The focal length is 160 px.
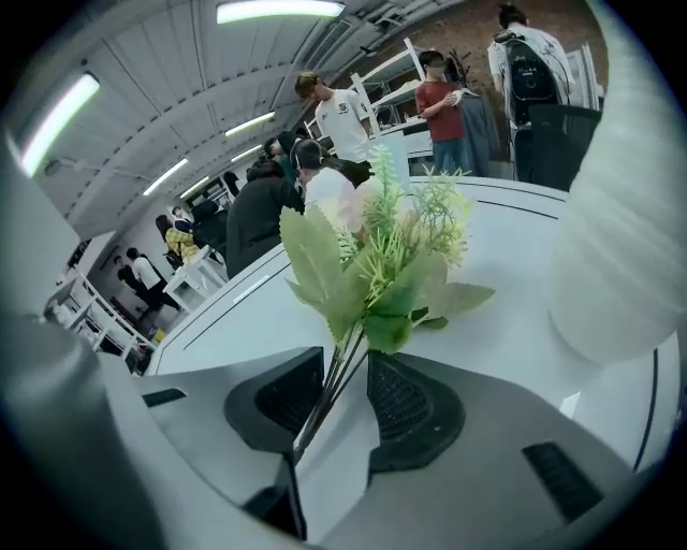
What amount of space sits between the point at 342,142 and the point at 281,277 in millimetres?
1500

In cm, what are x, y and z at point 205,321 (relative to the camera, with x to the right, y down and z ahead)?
(-26.6, 9.9, 24.7)

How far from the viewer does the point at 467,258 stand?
140mm

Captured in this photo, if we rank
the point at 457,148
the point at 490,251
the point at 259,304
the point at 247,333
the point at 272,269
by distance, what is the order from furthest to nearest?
the point at 457,148 → the point at 272,269 → the point at 259,304 → the point at 247,333 → the point at 490,251

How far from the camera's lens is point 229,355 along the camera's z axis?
0.535 feet

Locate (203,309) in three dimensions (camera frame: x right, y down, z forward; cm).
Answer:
(-31.4, 8.9, 28.9)

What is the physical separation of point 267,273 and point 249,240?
518 millimetres

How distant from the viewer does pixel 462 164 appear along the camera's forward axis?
127.1 cm

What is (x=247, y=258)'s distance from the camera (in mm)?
671

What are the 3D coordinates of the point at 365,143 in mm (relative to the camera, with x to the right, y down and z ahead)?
(182, -1101, 1198)

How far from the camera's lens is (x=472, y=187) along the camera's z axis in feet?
0.77

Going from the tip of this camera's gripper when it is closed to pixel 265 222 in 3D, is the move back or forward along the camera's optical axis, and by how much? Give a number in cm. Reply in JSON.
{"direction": "forward", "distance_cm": 60.4}

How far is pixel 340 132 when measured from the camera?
1165 millimetres

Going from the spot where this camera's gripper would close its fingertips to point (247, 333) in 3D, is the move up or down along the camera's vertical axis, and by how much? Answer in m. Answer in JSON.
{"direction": "down", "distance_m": 0.028}

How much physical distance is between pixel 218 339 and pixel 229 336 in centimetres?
2.6

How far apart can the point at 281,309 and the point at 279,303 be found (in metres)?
0.01

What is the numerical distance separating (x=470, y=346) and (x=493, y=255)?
0.328ft

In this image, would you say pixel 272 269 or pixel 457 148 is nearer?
pixel 272 269

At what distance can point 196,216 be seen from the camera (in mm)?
1259

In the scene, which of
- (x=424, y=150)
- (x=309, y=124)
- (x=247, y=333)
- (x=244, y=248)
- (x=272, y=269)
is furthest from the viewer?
(x=309, y=124)

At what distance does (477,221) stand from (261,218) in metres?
0.80

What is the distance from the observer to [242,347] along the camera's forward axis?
16.5 centimetres

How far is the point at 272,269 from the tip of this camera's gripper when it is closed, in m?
0.24

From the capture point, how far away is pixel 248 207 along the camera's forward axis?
0.70m

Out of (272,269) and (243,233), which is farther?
(243,233)

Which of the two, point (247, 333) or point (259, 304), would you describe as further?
point (259, 304)

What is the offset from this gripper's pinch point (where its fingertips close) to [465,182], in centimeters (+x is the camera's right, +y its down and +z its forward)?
(25.3, -23.2, 15.6)
